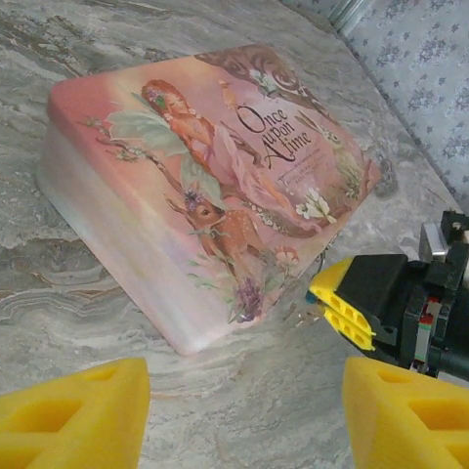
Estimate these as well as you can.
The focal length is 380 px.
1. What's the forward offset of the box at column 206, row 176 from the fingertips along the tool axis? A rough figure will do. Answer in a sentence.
The gripper's remaining advance to be level with the box at column 206, row 176 is 6 inches.
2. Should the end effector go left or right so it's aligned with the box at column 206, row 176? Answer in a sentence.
To bring the tool in line with the box at column 206, row 176, nudge it left.
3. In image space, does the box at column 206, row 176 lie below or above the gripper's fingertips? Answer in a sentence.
In the photo, the box at column 206, row 176 is above the gripper's fingertips.
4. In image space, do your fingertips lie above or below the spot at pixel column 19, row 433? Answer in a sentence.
In the shot, the fingertips are above the spot at pixel column 19, row 433.
